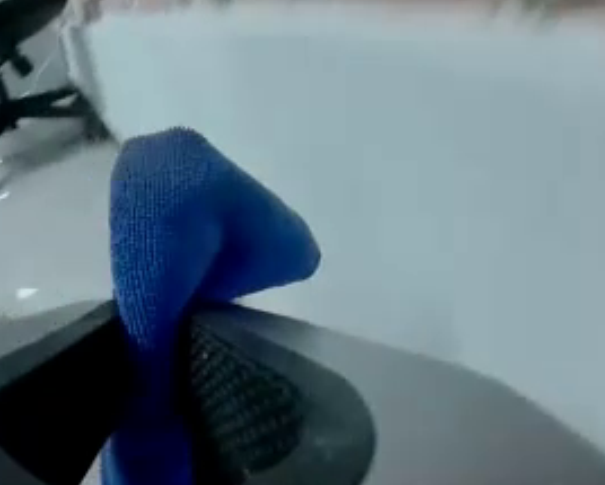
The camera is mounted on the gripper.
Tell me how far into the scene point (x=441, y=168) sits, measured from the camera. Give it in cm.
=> 16.7 cm
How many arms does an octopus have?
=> An octopus has eight arms.
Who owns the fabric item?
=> The photo can't tell me who owns it.
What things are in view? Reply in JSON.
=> ["blue fabric item", "gripper jaws", "pale surface", "black object"]
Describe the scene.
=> A gripper with dark, textured jaws reaches in from the bottom of the view, with a blue, knit-looking fabric item between its jaws. Behind it is a large, plain pale surface. Part of a black object shows in the top left corner, and the image is rather blurry.
